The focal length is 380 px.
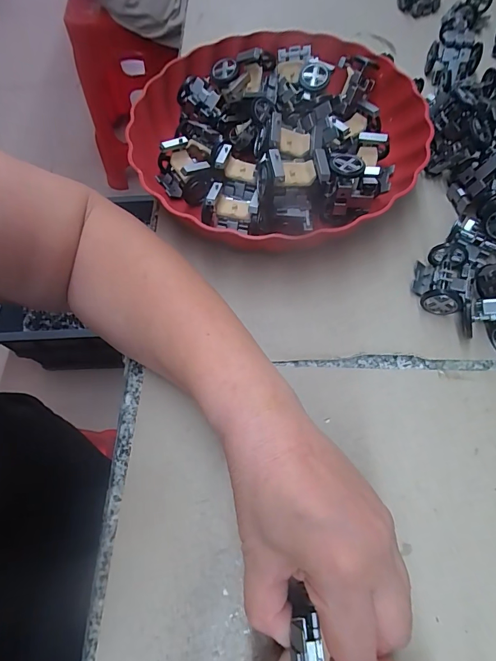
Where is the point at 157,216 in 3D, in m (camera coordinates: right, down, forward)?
(-0.083, -0.104, 0.348)

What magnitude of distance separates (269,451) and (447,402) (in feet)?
0.51

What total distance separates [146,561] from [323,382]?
16.0cm

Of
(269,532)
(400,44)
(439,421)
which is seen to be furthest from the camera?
(400,44)

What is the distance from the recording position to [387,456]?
251 mm

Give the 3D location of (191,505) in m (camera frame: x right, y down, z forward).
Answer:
(-0.036, 0.111, 0.241)

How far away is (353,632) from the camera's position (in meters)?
0.15

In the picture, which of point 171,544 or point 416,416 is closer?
point 171,544

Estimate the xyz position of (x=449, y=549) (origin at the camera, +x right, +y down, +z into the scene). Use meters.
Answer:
(0.120, 0.131, 0.227)

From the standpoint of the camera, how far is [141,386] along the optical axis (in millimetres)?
277

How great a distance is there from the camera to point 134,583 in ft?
0.74

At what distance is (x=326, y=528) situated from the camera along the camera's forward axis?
153 millimetres

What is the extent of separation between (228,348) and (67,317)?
2.938ft

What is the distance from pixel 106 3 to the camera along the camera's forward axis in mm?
1092

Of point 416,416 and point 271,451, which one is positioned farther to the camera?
point 416,416

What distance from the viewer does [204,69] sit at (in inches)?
14.61

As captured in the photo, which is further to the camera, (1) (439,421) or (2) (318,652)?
(1) (439,421)

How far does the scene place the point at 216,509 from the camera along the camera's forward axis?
23.9cm

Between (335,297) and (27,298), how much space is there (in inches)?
8.66

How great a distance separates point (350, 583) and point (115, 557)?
15.6 centimetres

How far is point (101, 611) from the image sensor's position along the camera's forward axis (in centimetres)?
22.2

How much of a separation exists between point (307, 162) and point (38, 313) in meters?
0.94

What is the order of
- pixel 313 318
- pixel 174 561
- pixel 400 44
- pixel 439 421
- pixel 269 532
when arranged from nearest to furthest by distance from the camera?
pixel 269 532 < pixel 174 561 < pixel 439 421 < pixel 313 318 < pixel 400 44
